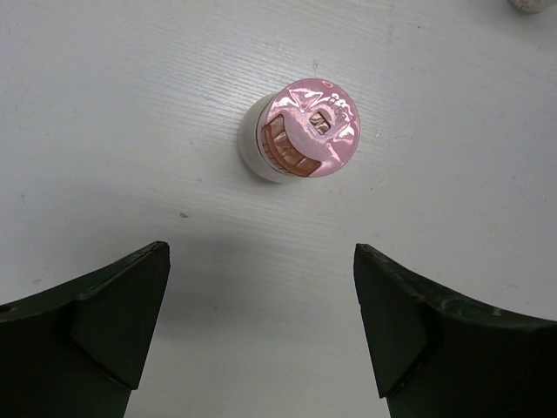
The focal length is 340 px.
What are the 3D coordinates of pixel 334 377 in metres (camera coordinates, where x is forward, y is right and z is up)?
(0.304, 0.056, -0.148)

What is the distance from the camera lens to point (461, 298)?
0.085 metres

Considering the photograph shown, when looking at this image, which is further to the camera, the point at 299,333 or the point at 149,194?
the point at 299,333

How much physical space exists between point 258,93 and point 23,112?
167 mm

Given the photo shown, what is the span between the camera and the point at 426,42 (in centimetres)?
27.0

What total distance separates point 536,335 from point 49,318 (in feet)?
0.284

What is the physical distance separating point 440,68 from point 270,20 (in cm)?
14.3

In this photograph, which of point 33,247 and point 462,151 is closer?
point 33,247

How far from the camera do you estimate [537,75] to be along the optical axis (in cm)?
28.7

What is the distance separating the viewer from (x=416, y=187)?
28.7 cm

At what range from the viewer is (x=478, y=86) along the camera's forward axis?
0.282 m

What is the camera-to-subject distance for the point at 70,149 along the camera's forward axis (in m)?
0.246

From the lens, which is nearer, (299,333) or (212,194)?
(212,194)

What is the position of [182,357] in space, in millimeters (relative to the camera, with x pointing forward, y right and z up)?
(281, -74, -120)

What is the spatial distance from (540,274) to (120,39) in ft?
1.344

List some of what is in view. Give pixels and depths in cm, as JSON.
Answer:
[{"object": "pink-capped bottle", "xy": [305, 131], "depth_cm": 16.0}]

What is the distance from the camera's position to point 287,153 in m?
0.162

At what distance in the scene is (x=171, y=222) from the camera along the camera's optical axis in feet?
0.866
